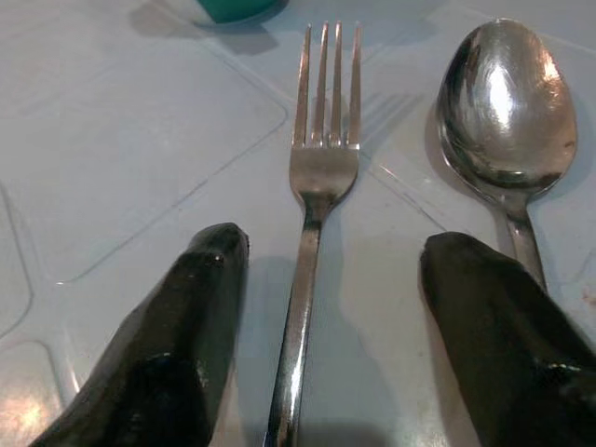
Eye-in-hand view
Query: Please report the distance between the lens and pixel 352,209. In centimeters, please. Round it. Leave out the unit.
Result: 12
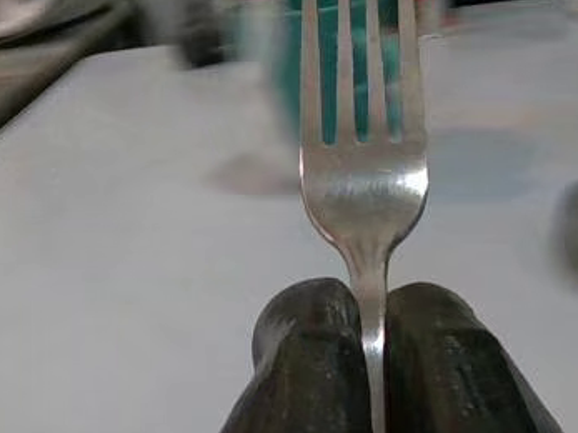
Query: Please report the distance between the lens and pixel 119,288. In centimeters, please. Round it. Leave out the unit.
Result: 30
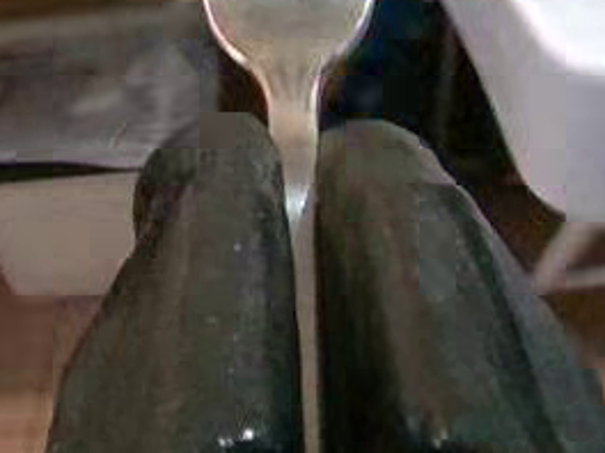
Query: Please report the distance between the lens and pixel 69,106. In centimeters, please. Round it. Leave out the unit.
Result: 104
